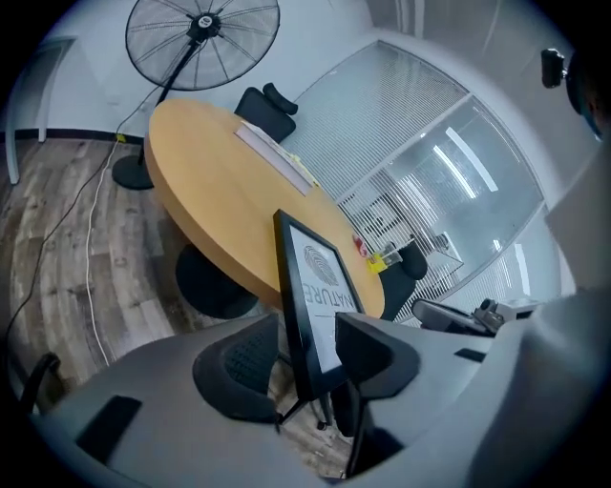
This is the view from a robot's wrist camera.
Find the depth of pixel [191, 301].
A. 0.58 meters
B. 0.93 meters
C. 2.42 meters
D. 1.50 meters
A

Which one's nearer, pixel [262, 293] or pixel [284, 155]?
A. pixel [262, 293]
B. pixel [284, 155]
A

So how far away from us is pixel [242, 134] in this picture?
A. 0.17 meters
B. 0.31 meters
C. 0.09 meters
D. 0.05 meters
B

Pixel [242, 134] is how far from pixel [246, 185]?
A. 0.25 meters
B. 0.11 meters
A

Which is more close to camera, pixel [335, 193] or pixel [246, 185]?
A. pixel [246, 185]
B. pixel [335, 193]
A

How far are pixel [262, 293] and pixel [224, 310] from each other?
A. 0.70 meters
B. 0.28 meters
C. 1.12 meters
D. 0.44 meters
A

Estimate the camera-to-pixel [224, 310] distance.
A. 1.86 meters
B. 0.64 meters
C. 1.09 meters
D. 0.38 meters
B

